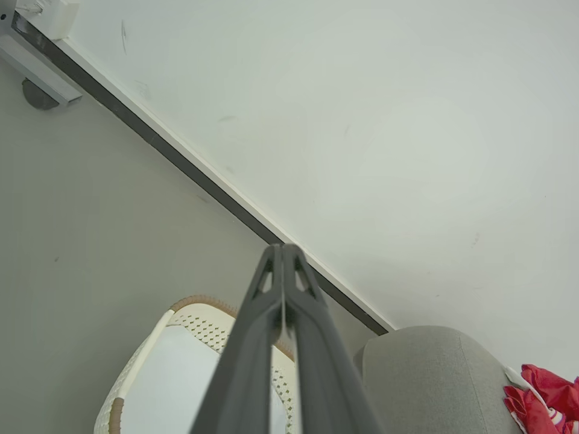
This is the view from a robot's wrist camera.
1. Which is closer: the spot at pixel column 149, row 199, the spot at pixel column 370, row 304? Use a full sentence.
Of the spot at pixel column 370, row 304 and the spot at pixel column 149, row 199, the one nearer the lens is the spot at pixel column 149, row 199.
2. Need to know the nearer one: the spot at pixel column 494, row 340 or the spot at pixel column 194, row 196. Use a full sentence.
From the camera's viewpoint, the closer of the spot at pixel column 494, row 340 and the spot at pixel column 194, row 196 is the spot at pixel column 194, row 196.
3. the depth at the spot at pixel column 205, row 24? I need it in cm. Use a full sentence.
The distance from the camera to the spot at pixel column 205, row 24 is 57.5 centimeters.
